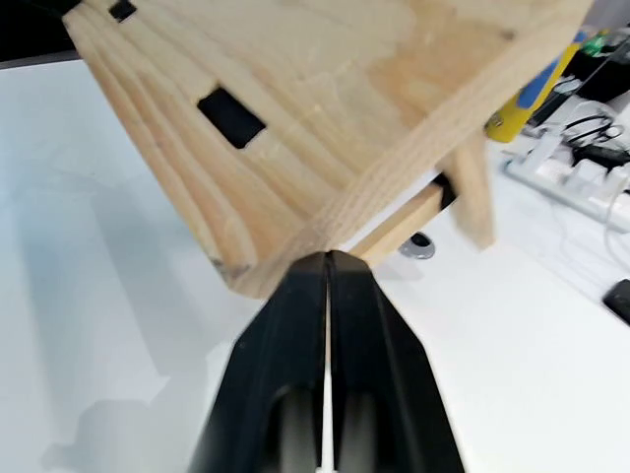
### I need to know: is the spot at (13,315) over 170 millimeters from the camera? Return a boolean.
true

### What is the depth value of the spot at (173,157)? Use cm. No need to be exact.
13 centimeters

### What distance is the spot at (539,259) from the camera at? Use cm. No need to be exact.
43 centimeters

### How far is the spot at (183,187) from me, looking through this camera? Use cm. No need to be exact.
12 centimeters

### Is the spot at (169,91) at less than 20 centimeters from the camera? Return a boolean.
true

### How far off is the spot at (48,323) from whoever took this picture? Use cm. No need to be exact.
27 centimeters

